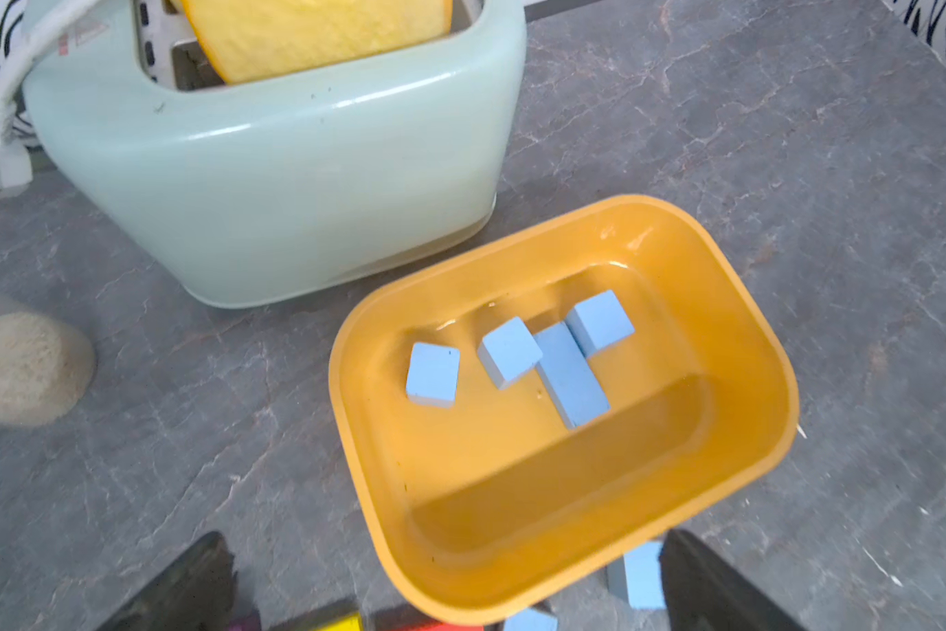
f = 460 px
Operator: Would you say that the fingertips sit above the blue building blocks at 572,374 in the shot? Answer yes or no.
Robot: No.
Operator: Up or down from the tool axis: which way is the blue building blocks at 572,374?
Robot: Go down.
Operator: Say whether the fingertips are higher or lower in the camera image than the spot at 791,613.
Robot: The fingertips are higher in the camera image.
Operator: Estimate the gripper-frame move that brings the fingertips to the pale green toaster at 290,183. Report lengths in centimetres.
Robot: Move 7.2 centimetres left, 2.7 centimetres up and 14.9 centimetres forward.
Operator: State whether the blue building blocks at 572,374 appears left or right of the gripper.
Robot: Right, as far as I can tell.
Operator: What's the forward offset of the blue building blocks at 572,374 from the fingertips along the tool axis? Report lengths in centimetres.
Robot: The blue building blocks at 572,374 is 17.7 centimetres ahead.
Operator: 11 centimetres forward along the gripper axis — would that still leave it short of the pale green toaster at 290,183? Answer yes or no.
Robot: Yes
